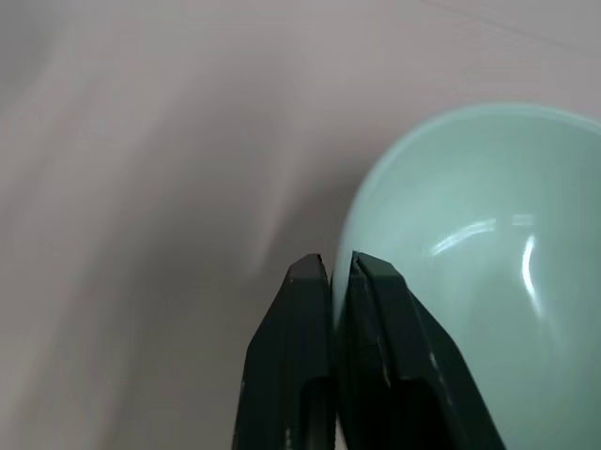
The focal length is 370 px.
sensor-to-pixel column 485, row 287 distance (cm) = 13.1
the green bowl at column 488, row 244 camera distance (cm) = 13.2
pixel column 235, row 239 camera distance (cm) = 14.6
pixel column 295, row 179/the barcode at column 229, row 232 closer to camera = no barcode in this image
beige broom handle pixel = not found
